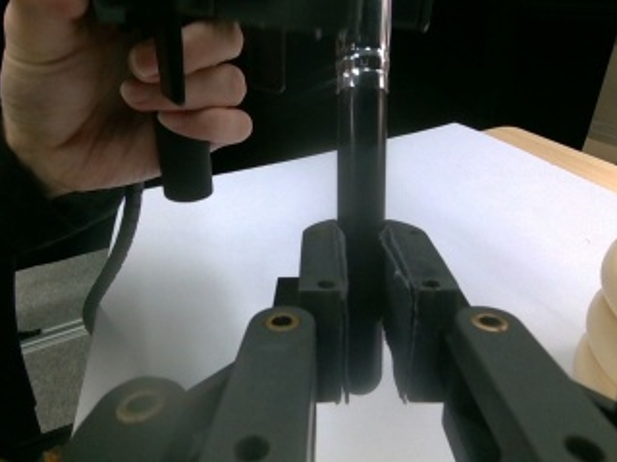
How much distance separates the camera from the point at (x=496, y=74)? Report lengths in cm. 141.8 centimetres
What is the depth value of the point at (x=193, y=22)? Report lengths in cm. 16.1 centimetres
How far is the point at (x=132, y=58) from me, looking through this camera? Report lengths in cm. 15.8 centimetres
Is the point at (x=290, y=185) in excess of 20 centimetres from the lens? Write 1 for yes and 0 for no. 1
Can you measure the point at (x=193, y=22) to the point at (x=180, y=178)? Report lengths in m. 0.068 metres
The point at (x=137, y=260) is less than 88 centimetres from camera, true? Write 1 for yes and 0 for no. 1
